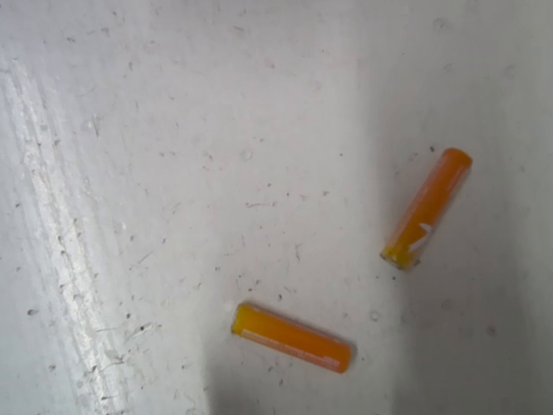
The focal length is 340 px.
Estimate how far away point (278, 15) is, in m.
0.116
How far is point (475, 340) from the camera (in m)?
0.135
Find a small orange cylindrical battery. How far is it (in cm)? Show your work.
Pixel: (407, 243)
Opposite edges: (395, 265), (462, 151)
Size in the image = sqrt((462 - 395)^2 + (265 - 151)^2) = 132 px
Physical size: about 4.3 cm
Depth = focal length * physical size / size in the image = 340 * 4.3 / 132 = 11.1 cm
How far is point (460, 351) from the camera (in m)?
0.135
